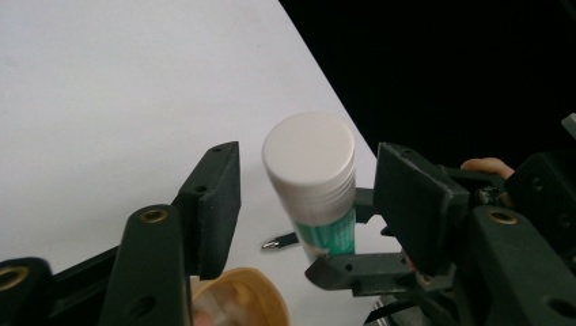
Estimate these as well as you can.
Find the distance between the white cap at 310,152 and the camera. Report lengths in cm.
8.4 centimeters or so.

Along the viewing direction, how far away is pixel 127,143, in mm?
I'd say 245 millimeters.

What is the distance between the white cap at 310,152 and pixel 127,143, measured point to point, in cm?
I'd say 21.5 centimeters.

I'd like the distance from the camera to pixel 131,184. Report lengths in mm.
Roughly 233 millimeters.

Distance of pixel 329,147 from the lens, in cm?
I'd estimate 8.4 centimeters.

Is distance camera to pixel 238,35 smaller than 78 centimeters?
yes

